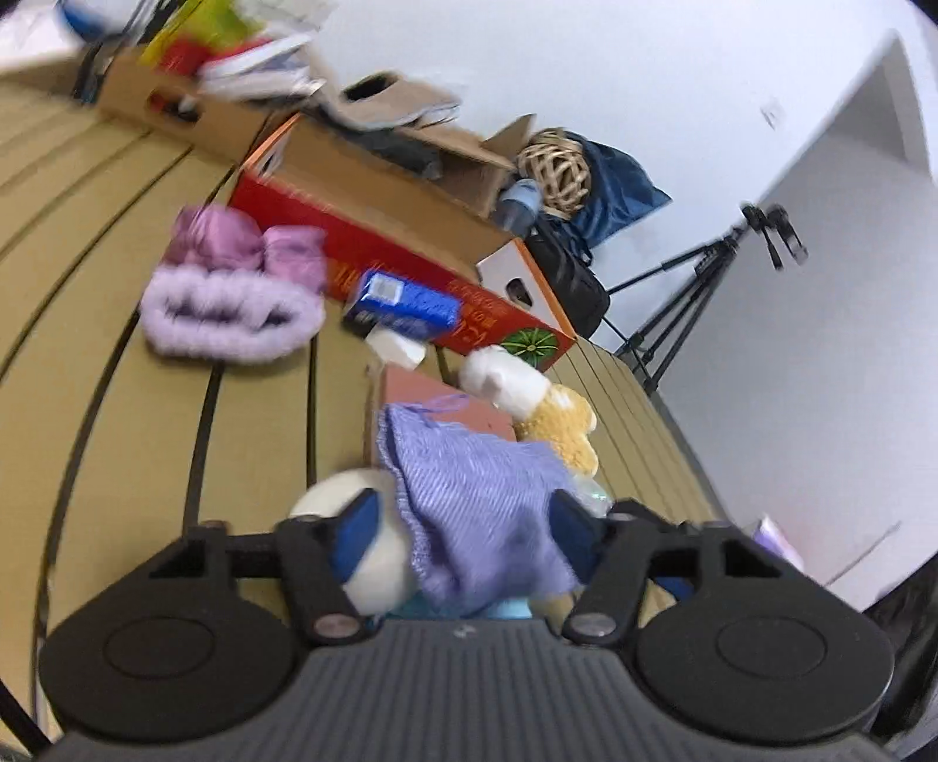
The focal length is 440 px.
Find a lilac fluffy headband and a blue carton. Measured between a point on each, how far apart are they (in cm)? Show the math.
Lilac fluffy headband: pixel (229, 310), depth: about 19.2 cm
Blue carton: pixel (405, 305), depth: about 29.4 cm
Difference in the image plane: about 7.8 cm
Depth difference = 29.4 - 19.2 = 10.2 cm
Distance = sqrt(difference in the image plane^2 + depth difference^2) = sqrt(7.8^2 + 10.2^2) = 12.8 cm
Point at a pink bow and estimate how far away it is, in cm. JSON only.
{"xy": [234, 240], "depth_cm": 22.1}
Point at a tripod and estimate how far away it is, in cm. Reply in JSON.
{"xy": [703, 281], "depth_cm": 105.7}
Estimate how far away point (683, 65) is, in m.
0.85
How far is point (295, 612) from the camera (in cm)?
6.3
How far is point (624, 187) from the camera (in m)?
0.94
